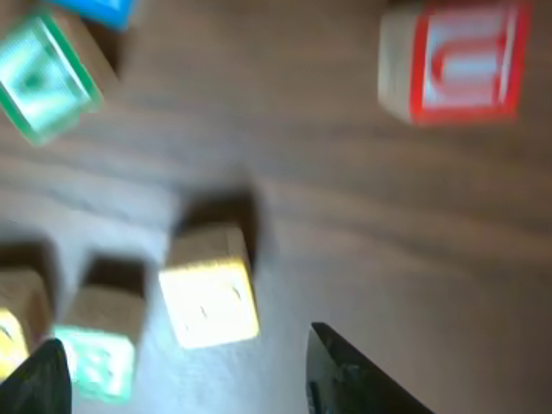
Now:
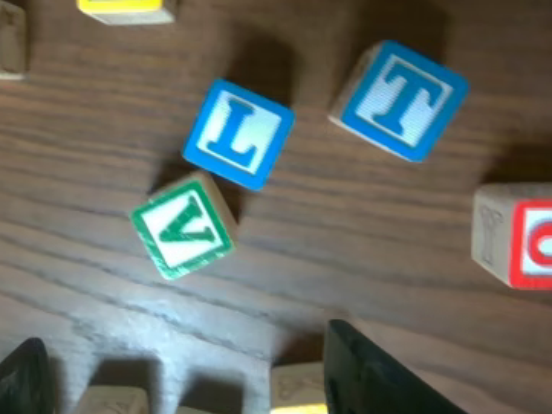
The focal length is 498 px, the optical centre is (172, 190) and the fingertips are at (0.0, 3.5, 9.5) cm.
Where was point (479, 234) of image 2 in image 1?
[383, 70]
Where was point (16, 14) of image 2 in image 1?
out of view
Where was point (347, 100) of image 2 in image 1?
out of view
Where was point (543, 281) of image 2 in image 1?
[444, 114]
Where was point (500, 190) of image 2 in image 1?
[407, 10]
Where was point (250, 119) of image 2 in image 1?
out of view
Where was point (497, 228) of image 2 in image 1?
[401, 57]
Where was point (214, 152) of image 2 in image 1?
out of view
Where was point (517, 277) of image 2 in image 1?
[418, 111]
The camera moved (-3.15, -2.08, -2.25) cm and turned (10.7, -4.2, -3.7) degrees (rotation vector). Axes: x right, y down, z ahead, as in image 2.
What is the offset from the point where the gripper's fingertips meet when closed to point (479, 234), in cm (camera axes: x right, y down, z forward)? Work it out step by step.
In image 1: (383, 70)
Lens distortion: small
Corrected for the turn = (383, 70) rotated by (-10.7, 4.2, 3.7) degrees = (426, 178)
Disparity in y = 178 - 234 = -56 px
Pixels from centre = 178 - 190 = -12 px
Depth = (focal length * move down - pixels from centre * move ahead) / disparity = (498 * (-2.08) - (-12) * (-2.25)) / (-56) = (-1035.84 - 27) / (-56) = -1062.84 / (-56) = 19.0 cm
Right of the camera = (x - centre x) * depth / focal length = (479 - 172) * 19.0 / 498 = 11.7 cm
Down from the camera = (y - centre y) * depth / focal length = (234 - 190) * 19.0 / 498 = 1.7 cm
Offset = (right, down, depth) - fingertips = (11.7, 1.7, 19.0) - (0.0, 3.5, 9.5) = (11.7, -1.8, 9.5) cm
If I closed now, would that point be between the fingertips? no
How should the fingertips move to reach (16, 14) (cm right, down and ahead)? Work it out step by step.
In image 1: out of view, so can't triangulate
Depth by eye: about 19.7 cm
Right of the camera = (x - centre x) * depth / focal length = (16 - 172) * 19.7 / 498 = -6.2 cm
Down from the camera = (y - centre y) * depth / focal length = (14 - 190) * 19.7 / 498 = -7.0 cm
Offset = (right, down, depth) - fingertips = (-6.2, -7.0, 19.7) - (0.0, 3.5, 9.5) = (-6.2, -10.5, 10.2) cm
If I closed now, would that point be between the fingertips? no
